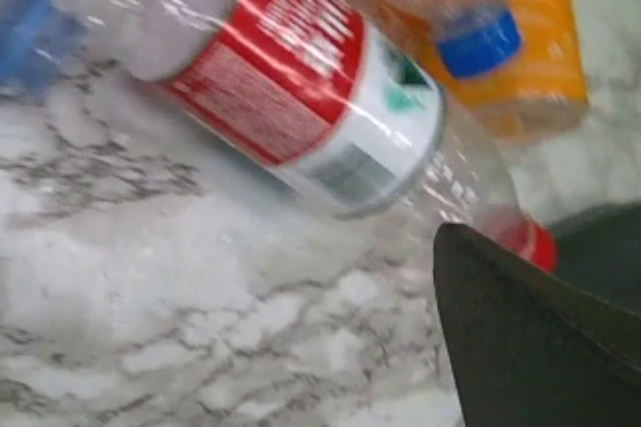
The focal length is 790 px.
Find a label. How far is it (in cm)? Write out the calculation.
Position in the image: (300, 82)
Edge pixels: (262, 165), (368, 24)
Size in pixels = sqrt((368 - 262)**2 + (165 - 24)**2) = 176 px
Physical size ~ 5.8 cm
Depth = focal length * physical size / size in pixels = 790 * 5.8 / 176 = 26.0 cm
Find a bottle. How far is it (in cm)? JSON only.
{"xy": [532, 100], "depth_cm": 30.8}
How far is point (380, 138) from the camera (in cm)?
25.6
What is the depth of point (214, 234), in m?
0.288
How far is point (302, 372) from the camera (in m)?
0.303
